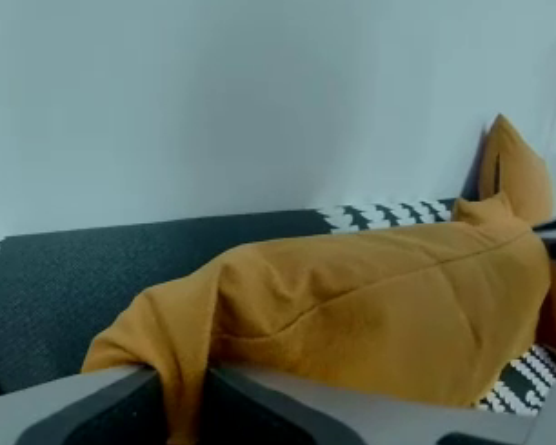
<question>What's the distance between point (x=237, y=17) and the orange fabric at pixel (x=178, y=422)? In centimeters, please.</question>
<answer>~27.2 cm</answer>
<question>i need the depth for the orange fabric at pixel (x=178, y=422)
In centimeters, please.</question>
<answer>I'd estimate 8.7 cm.</answer>
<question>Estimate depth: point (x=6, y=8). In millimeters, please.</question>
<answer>I'd say 97 mm.</answer>
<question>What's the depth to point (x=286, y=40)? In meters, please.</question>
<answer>Its depth is about 0.233 m.</answer>
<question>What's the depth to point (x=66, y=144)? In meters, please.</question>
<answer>Depth: 0.162 m.</answer>
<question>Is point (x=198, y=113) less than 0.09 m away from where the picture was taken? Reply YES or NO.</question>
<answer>NO</answer>
